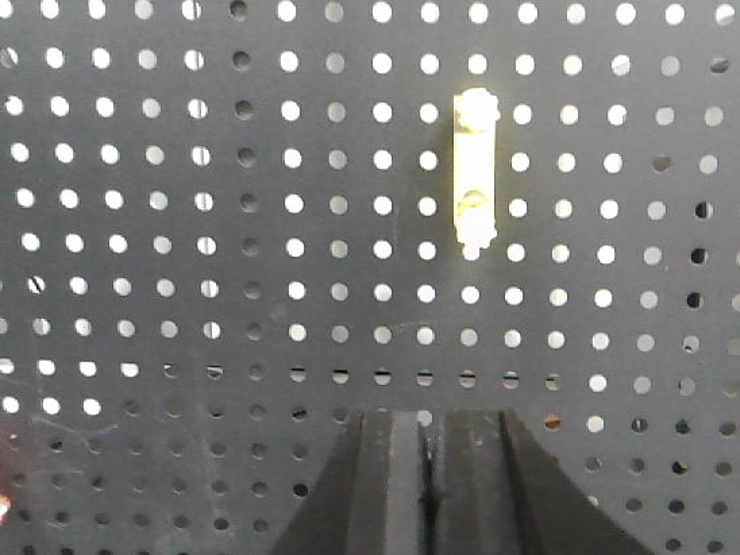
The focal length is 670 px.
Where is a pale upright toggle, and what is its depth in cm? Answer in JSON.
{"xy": [473, 174], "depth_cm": 22.2}
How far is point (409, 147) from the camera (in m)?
0.232
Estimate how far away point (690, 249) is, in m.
0.235
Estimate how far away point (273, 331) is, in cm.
24.8
